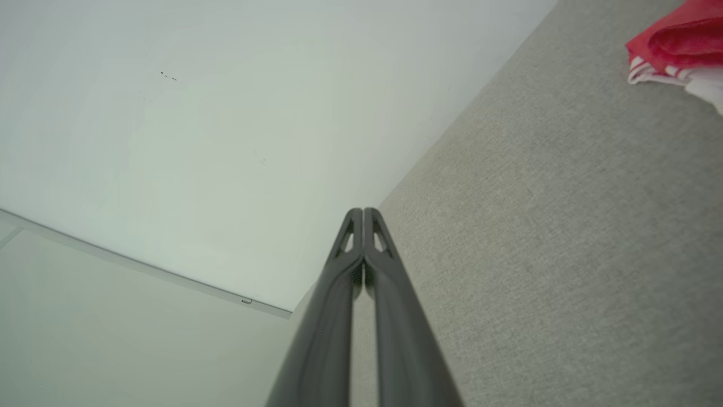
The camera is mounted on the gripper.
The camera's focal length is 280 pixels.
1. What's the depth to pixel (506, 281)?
Around 204 millimeters.
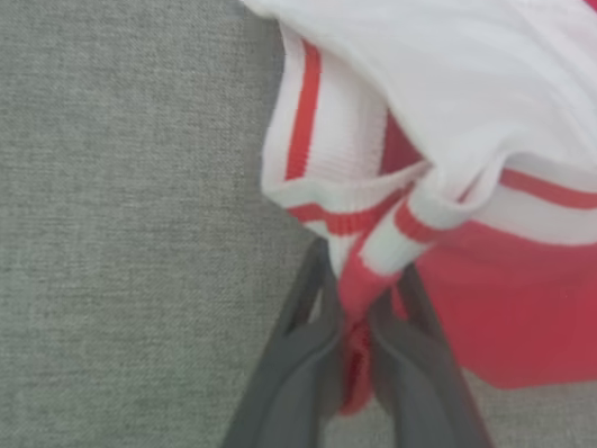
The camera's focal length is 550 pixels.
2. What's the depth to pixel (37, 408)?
Around 152 millimeters.
